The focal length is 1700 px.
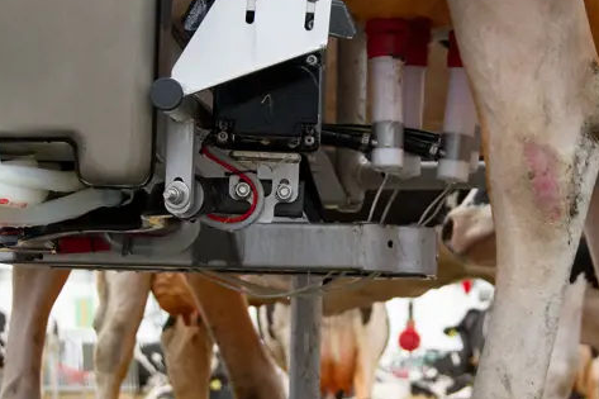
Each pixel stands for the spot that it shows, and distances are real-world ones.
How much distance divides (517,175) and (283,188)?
1.57 feet

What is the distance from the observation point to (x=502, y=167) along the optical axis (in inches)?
121

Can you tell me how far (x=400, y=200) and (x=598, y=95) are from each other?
3.27 m

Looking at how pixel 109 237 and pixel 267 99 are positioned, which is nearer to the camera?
pixel 267 99

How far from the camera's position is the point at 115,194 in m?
2.72

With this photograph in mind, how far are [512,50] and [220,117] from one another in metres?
0.65

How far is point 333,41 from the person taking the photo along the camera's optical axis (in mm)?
4175

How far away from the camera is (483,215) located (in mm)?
7510

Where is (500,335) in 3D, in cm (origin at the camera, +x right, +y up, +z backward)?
(35, -24, -297)

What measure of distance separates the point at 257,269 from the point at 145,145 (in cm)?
89

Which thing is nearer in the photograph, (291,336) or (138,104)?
(138,104)

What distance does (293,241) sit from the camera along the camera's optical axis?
11.0ft

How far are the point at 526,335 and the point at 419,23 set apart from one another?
3.18 feet

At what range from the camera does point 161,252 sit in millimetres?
3238

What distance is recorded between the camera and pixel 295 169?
283cm

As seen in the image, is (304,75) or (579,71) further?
(579,71)

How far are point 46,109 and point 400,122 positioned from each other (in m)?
0.97

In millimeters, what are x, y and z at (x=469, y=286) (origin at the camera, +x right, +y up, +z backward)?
(1457, -751, -14590)

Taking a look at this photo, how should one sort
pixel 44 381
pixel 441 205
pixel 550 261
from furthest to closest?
pixel 44 381
pixel 441 205
pixel 550 261

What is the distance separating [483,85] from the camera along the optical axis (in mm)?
3072

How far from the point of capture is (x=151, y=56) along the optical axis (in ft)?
8.30

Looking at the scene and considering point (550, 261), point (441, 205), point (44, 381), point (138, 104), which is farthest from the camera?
point (44, 381)

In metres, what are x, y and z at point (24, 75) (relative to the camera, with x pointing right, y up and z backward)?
(-0.40, 0.18, -2.51)
